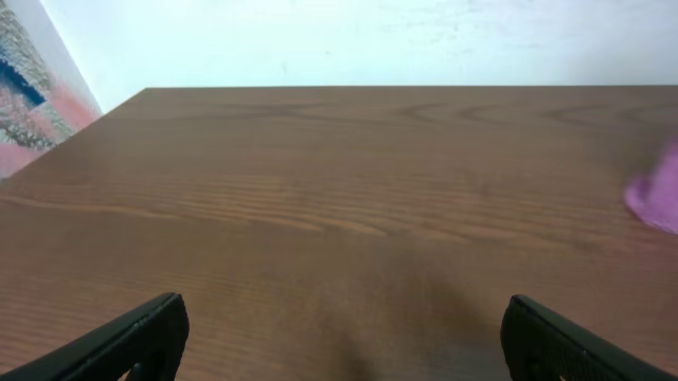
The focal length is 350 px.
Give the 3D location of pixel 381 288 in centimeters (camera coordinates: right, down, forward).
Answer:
(3.2, 7.8, 27.8)

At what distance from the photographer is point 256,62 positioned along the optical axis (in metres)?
0.64

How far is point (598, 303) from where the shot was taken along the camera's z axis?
0.25 metres

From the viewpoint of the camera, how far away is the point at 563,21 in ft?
1.67

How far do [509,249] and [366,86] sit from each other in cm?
40.0

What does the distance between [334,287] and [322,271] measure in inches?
0.78

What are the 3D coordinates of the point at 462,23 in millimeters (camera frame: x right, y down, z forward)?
(190, -264, 538)

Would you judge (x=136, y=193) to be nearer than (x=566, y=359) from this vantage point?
No

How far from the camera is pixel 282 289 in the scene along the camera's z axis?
0.28m

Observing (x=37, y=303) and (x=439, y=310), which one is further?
(x=37, y=303)

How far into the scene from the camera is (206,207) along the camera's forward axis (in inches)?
14.85

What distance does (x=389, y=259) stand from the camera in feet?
0.99

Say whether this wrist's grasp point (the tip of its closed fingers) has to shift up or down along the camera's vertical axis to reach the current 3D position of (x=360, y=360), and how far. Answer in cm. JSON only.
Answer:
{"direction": "down", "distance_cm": 8.2}

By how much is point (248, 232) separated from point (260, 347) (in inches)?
4.86

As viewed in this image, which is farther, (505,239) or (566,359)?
(505,239)

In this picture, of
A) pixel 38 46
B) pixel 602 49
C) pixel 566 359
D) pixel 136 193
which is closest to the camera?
pixel 566 359

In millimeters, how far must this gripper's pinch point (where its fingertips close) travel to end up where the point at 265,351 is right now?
178

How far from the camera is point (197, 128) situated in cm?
53.1

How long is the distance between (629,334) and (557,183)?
0.556 ft

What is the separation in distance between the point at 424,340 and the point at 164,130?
488 millimetres

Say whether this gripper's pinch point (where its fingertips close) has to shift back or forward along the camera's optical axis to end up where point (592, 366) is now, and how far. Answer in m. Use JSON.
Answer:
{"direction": "back", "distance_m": 0.033}

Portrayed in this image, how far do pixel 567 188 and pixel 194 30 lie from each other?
64.1 centimetres

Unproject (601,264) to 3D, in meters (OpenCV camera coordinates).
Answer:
(0.212, 0.060, 0.278)

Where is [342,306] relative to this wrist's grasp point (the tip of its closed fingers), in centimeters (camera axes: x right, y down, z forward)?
(0.2, 5.6, 17.3)

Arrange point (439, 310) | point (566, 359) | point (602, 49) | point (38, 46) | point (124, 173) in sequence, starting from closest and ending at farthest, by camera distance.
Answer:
point (566, 359)
point (439, 310)
point (124, 173)
point (602, 49)
point (38, 46)

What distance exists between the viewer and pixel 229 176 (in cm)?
42.2

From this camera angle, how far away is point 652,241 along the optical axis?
29.1 centimetres
